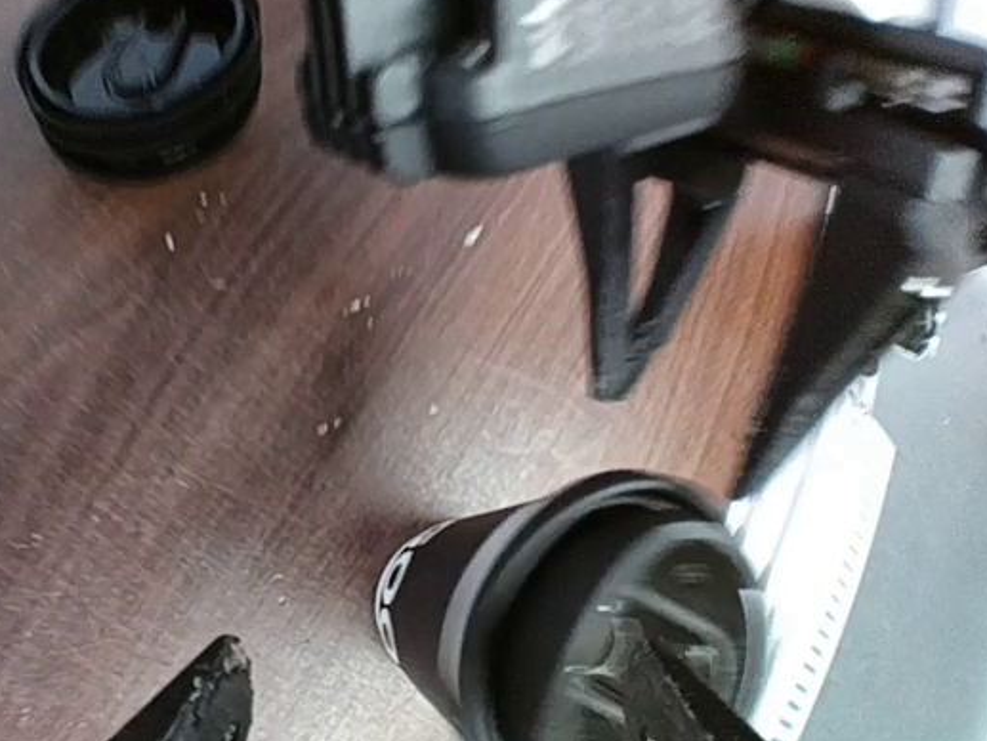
the black plastic lid at pixel 142,56 L/R of the fingertips: left
remaining stroke from the fingertips to the black plastic lid at pixel 142,56: 6.5 inches
